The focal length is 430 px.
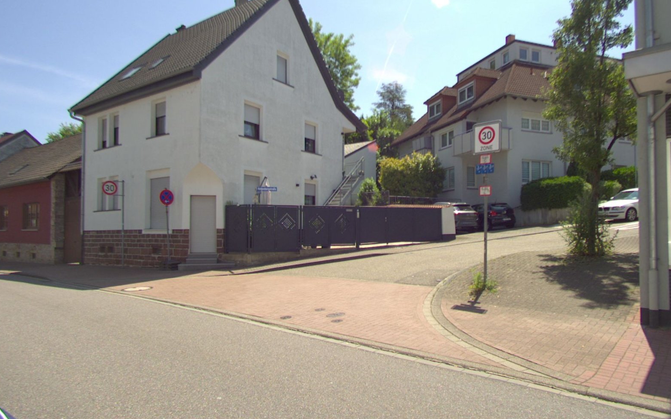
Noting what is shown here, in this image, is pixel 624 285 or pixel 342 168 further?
pixel 342 168

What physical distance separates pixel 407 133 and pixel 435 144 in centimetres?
836

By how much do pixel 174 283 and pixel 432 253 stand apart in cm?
877

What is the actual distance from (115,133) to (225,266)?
351 inches

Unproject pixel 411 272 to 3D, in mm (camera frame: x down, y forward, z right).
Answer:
(1681, 11477, 2090)

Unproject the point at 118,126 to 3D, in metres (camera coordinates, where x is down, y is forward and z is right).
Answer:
(-3.62, 19.61, -9.70)

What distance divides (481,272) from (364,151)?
77.4 feet

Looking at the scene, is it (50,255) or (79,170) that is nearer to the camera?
(79,170)

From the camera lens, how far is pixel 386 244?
1727cm

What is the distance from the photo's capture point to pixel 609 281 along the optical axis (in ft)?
28.0

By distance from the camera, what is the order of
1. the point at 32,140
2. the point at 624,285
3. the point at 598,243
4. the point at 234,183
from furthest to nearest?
the point at 32,140, the point at 234,183, the point at 598,243, the point at 624,285

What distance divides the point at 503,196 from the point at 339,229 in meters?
12.0

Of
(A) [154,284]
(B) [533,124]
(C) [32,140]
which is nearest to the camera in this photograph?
(A) [154,284]

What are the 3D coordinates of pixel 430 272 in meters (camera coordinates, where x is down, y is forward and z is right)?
(1.63, 11.26, 2.54)

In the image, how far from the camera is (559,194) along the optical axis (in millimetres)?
20720

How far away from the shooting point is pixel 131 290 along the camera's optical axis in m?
12.0

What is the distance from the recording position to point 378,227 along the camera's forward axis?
17.2 metres

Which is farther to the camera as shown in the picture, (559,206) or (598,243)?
(559,206)

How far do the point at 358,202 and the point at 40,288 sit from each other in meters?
22.2

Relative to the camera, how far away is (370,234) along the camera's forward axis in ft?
55.8

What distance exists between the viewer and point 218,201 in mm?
16358

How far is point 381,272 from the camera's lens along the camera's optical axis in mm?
12206

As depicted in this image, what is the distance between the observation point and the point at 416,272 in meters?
11.7
